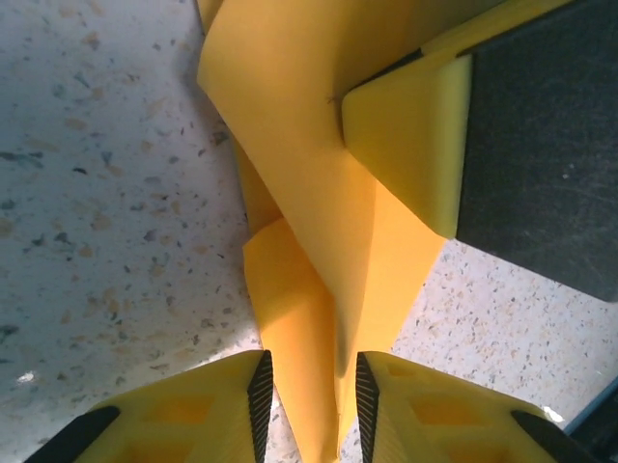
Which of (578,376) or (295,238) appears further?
(578,376)

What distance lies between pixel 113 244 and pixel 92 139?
0.02m

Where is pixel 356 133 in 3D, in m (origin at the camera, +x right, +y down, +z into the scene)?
(0.012, -0.024, 0.091)

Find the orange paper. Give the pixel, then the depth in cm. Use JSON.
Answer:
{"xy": [309, 145], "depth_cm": 9.4}

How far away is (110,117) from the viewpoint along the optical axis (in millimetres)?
73

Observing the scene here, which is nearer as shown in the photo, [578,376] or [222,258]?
[222,258]

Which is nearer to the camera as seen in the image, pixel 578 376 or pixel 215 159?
pixel 215 159

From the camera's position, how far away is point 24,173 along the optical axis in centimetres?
6.9

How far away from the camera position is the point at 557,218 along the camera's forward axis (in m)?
0.06

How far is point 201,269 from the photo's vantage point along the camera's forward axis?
92 mm

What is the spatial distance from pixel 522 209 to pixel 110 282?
8.4 cm

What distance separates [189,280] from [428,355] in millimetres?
105

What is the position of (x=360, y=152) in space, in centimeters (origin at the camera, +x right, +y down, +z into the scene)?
(1.3, -1.9, 9.3)

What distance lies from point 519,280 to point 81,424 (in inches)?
6.84

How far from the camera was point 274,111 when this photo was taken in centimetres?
8.8

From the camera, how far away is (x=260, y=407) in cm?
7.9

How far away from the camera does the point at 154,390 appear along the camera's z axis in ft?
0.23

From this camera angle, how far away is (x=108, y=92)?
2.83 inches
